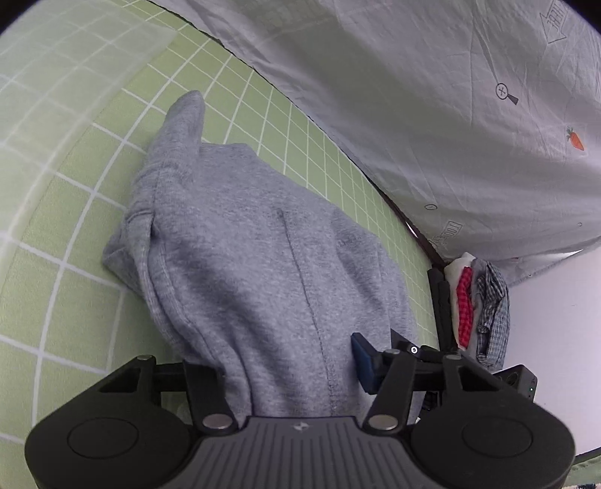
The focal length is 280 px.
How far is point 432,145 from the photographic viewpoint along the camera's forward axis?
1.375 ft

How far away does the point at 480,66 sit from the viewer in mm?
261

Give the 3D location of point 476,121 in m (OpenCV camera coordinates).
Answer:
(0.288, -0.248, 0.341)

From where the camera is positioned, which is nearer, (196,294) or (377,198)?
(196,294)

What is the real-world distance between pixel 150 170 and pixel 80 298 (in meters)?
0.074

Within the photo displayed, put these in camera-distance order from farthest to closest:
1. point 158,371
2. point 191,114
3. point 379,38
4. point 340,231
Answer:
point 379,38 → point 340,231 → point 191,114 → point 158,371

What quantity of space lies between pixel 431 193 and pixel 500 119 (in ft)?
0.710

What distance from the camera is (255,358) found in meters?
0.093

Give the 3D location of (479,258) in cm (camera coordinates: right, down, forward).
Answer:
(46.9, -3.7, 62.6)

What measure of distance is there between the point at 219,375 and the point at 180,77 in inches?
10.20

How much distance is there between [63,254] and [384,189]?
1.733 feet

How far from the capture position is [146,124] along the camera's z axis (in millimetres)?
163

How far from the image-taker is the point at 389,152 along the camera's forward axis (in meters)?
0.453

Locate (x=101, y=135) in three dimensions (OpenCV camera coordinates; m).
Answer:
(-0.130, -0.090, 0.133)

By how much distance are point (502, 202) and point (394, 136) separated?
30.2cm

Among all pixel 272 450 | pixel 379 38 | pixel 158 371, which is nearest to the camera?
pixel 272 450

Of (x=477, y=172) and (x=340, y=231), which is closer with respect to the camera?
(x=340, y=231)

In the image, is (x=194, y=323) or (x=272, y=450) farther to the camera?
(x=194, y=323)

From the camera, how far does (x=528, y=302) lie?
66.9cm

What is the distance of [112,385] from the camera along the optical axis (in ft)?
0.235

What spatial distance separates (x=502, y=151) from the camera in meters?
0.378

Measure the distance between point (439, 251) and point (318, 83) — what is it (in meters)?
0.541

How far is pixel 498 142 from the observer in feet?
1.195
